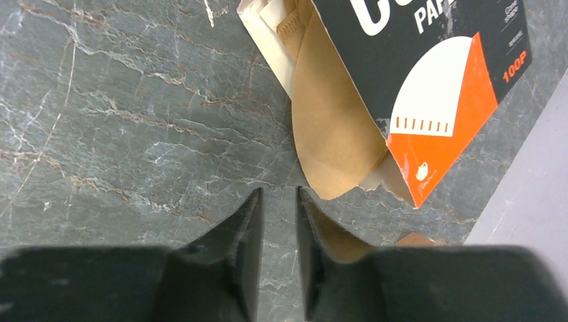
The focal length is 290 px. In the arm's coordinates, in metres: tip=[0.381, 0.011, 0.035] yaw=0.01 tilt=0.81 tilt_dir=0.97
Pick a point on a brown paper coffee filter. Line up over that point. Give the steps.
Brown paper coffee filter: at (337, 139)
Spot straight below the gripper: (255, 179)
Offset right in the image ≈ 0.049 m
Offset up in the image ≈ 0.023 m
Image right, in the arm's axes = (cos(yaw), sin(yaw)) = (cos(0.01), sin(0.01)) = (1.000, 0.010)
Image up, in the arm's axes = (-sin(yaw), cos(yaw)) = (-0.010, 1.000)
Move = offset right × image right + offset up × image up = 0.049 × (1.000, 0.010) + 0.023 × (-0.010, 1.000) = (0.049, 0.023) m
Target = tip + move = (0.381, 0.011) + (0.049, 0.023) = (0.430, 0.034) m
Distance to move = √(0.049² + 0.023²) = 0.054 m
Already lined up (within 0.02 m)? 0.054 ≥ 0.02, so no
